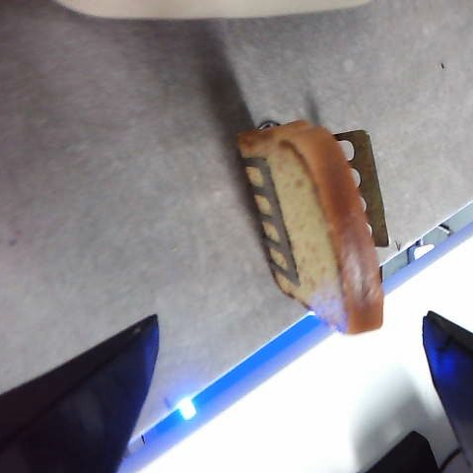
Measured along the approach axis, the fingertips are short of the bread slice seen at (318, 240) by nine centimetres.
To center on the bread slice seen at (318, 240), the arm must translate right.
